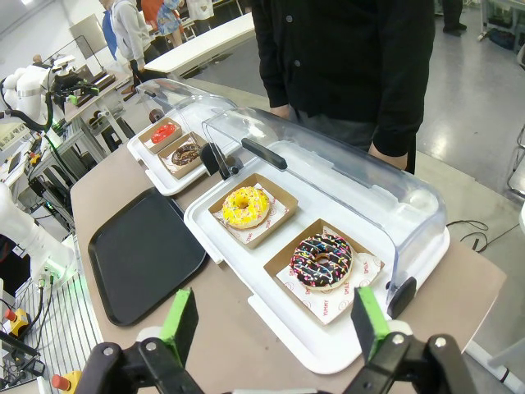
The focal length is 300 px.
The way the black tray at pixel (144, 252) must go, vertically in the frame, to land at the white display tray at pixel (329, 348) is down.
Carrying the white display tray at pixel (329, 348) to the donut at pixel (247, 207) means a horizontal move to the left in the frame.
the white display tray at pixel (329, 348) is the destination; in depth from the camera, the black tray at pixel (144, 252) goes closer
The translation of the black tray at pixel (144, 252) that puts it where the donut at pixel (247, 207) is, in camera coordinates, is 25 centimetres to the right, 11 centimetres up and 11 centimetres back.
